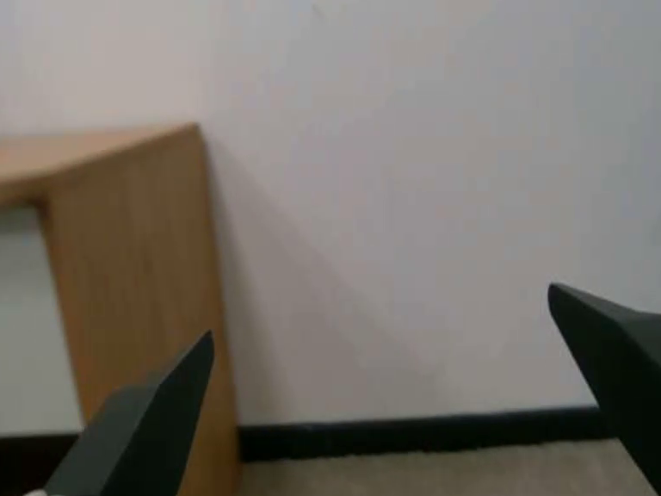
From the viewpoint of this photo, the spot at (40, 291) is 32.9 centimeters away.
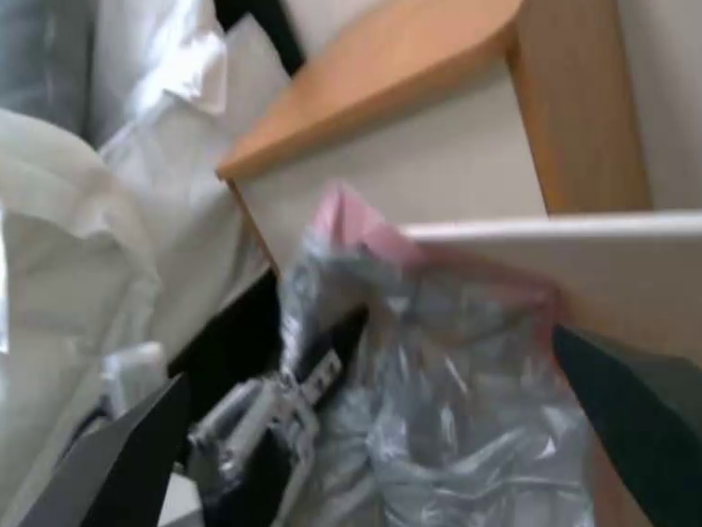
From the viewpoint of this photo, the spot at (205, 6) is 70.6 centimeters away.
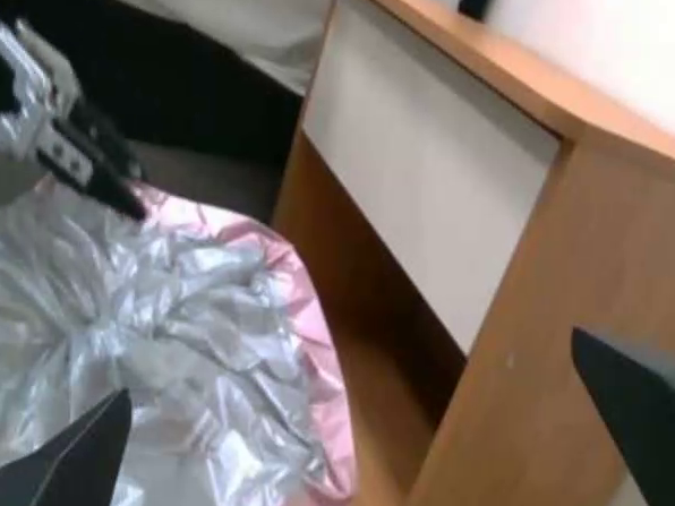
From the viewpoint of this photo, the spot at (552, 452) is 56.5 centimeters away.
